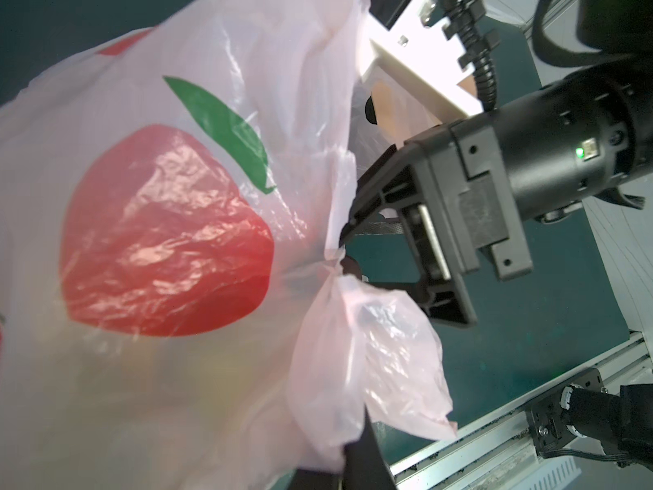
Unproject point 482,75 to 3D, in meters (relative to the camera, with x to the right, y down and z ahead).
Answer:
(0.072, -0.073, 0.122)

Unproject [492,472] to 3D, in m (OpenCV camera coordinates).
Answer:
(0.222, 0.282, 0.358)

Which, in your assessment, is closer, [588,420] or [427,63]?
[427,63]

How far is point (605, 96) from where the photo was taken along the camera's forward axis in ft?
0.363

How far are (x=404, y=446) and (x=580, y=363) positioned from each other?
374 mm

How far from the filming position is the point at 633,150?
0.108 metres

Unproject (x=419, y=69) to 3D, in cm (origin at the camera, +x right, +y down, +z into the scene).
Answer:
(4.1, -7.2, 11.7)

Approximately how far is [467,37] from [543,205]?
7.9 centimetres

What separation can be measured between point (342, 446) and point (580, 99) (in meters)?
0.156

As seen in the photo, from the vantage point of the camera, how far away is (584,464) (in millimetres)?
408

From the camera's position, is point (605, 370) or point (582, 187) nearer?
point (582, 187)

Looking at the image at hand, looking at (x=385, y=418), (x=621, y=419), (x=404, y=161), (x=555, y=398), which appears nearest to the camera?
(x=385, y=418)

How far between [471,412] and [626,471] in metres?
0.337

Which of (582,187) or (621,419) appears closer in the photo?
(582,187)

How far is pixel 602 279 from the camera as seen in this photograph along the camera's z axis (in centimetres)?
53.8

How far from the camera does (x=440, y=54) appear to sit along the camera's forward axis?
119 mm

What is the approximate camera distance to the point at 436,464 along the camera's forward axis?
0.337 metres

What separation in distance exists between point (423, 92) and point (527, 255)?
0.081 meters

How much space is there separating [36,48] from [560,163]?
1.440 ft

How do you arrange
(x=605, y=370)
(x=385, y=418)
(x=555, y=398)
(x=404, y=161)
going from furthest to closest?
1. (x=605, y=370)
2. (x=555, y=398)
3. (x=404, y=161)
4. (x=385, y=418)

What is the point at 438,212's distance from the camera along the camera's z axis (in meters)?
0.109

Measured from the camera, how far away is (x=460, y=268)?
112 millimetres

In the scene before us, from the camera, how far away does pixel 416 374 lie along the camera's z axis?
3.65 inches
